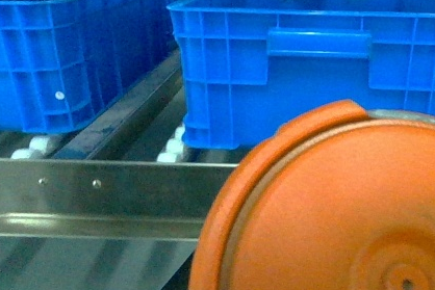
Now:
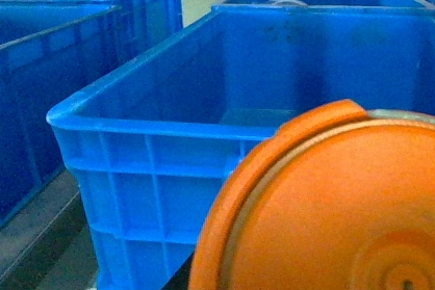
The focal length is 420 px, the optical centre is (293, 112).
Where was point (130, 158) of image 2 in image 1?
[214, 30]
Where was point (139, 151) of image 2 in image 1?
[219, 25]
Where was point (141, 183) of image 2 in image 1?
[219, 45]
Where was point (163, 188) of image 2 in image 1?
[232, 49]
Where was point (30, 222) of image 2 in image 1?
[127, 105]
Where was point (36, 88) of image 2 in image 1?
[120, 24]
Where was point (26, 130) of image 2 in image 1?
[115, 51]
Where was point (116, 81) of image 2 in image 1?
[194, 0]
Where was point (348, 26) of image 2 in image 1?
out of view
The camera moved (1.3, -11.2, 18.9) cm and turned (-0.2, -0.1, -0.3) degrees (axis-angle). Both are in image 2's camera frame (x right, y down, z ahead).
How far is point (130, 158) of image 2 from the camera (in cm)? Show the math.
Same point in image 1: (214, 30)
Lens distortion: small
Without the rotation = (214, 30) rotated by (0.2, 0.1, 0.3) degrees = (215, 28)
Disparity in y = 28 - 158 = -130 px
Pixels from centre = 28 - 112 = -84 px
Depth = (focal length · move down - pixels from centre · move ahead) / disparity = (420 · (-11.2) - (-84) · 18.9) / (-130) = (-4704 - (-1587.6)) / (-130) = -3116.4 / (-130) = 24.0 cm
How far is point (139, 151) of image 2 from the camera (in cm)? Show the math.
Same point in image 1: (219, 25)
Lens distortion: small
Without the rotation = (219, 25) rotated by (0.2, 0.1, 0.3) degrees = (220, 23)
Disparity in y = 23 - 151 = -128 px
Pixels from centre = 23 - 112 = -89 px
Depth = (focal length · move down - pixels from centre · move ahead) / disparity = (420 · (-11.2) - (-89) · 18.9) / (-128) = (-4704 - (-1682.1)) / (-128) = -3021.9 / (-128) = 23.6 cm
